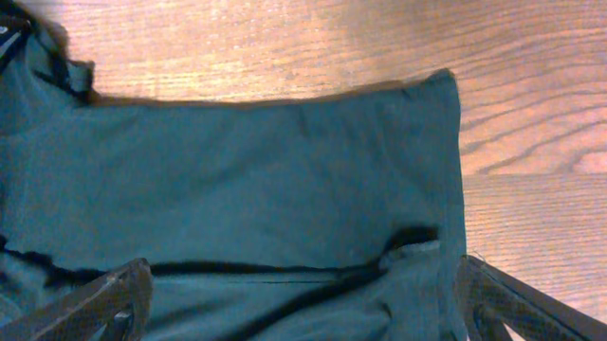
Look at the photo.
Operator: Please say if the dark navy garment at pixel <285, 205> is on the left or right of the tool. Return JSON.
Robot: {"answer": "left"}
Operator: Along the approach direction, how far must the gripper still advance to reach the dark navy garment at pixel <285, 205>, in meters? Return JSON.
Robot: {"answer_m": 0.191}
